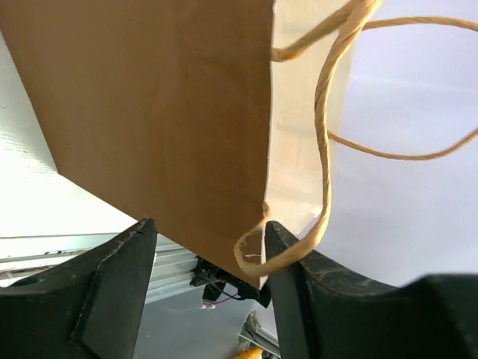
Distance of the paper bag at 148,90 from the gripper fingertips?
About 89 mm.
